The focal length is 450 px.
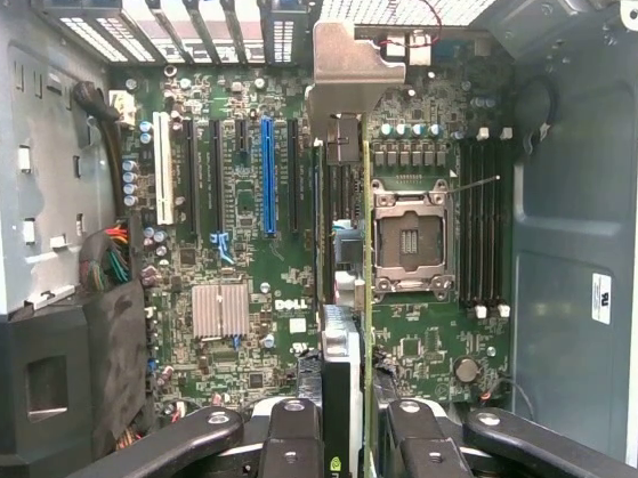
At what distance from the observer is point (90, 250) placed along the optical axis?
295 millimetres

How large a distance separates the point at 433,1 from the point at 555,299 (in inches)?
8.89

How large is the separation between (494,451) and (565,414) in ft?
0.900

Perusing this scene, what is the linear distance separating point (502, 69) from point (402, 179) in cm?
12.5

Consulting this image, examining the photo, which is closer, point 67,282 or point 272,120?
point 67,282

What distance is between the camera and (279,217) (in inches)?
14.41

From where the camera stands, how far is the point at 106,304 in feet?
0.906

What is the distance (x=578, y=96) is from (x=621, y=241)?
10.2 cm

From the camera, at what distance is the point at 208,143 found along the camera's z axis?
35.7cm

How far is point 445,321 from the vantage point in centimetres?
38.7

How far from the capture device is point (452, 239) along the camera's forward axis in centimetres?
37.9

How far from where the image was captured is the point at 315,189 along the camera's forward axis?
0.365 meters

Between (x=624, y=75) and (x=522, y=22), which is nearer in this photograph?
(x=624, y=75)

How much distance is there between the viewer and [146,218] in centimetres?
35.6

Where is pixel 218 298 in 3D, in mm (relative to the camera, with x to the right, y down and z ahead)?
(-81, 48, 365)

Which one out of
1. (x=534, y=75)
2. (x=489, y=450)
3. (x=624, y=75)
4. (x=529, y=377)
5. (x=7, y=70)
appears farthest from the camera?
(x=529, y=377)

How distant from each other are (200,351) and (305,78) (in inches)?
9.42

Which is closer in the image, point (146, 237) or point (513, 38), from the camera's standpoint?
point (513, 38)

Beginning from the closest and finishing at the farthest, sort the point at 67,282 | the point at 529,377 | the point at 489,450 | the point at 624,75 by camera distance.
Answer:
the point at 489,450 → the point at 624,75 → the point at 67,282 → the point at 529,377

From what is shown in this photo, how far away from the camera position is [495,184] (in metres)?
0.378

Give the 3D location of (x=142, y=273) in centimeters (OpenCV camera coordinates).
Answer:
(-14.0, 2.7, 35.6)

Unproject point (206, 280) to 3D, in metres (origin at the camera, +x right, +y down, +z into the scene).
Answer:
(-0.092, 0.033, 0.366)

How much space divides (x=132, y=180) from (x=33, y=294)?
13.6 cm
